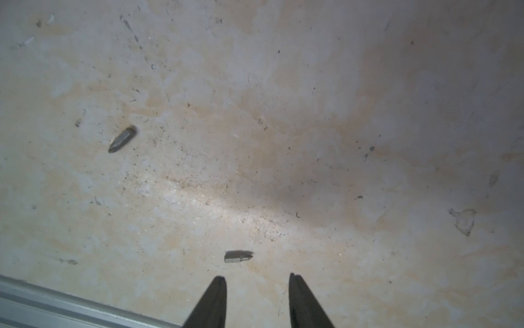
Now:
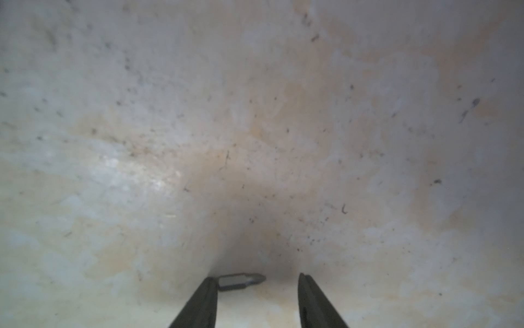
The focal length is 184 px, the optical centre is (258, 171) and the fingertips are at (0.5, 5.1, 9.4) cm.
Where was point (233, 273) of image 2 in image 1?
[233, 250]
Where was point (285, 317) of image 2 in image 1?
[269, 287]
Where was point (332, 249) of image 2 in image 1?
[295, 241]
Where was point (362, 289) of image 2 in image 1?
[322, 272]
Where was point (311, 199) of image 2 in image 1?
[275, 208]
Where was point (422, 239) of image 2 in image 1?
[360, 236]
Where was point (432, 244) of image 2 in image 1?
[369, 240]
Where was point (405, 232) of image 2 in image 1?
[345, 231]
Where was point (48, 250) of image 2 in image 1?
[143, 234]
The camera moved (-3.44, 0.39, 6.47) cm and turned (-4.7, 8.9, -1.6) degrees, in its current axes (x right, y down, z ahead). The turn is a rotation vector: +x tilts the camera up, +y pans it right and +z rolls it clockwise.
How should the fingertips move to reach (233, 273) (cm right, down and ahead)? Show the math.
In image 1: (233, 250)
Lens distortion: small
With the camera's turn undone = (233, 250) rotated by (4.7, -8.9, 1.6) degrees = (202, 234)
Parallax in y = 234 − 273 = -39 px
Pixels from centre = 234 − 171 = 63 px
Depth = (focal length × move down − pixels from centre × move ahead) / parallax = (184 × 0.39 − 63 × 6.47) / (-39) = (71.76 − 407.61) / (-39) = -335.85 / (-39) = 8.6 cm
Right of the camera ≈ -1.2 cm
Down from the camera ≈ 4.4 cm
Offset = (right, down, depth) − fingertips = (-1.2, 4.4, 8.6) − (0.5, 5.1, 9.4) = (-1.7, -0.7, -0.8) cm
Between the fingers? yes
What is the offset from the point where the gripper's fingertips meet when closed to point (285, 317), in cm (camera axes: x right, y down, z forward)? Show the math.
In image 1: (269, 287)
Lens distortion: small
With the camera's turn undone = (269, 287) rotated by (4.7, -8.9, 1.6) degrees = (238, 267)
Parallax in y = 267 − 317 = -50 px
Pixels from centre = 267 − 171 = 96 px
Depth = (focal length × move down − pixels from centre × move ahead) / parallax = (184 × 0.39 − 96 × 6.47) / (-50) = (71.76 − 621.12) / (-50) = -549.36 / (-50) = 11.0 cm
Right of the camera ≈ 1.6 cm
Down from the camera ≈ 8.1 cm
Offset = (right, down, depth) − fingertips = (1.6, 8.1, 11.0) − (0.5, 5.1, 9.4) = (1.1, 3.0, 1.6) cm
Between the fingers? no
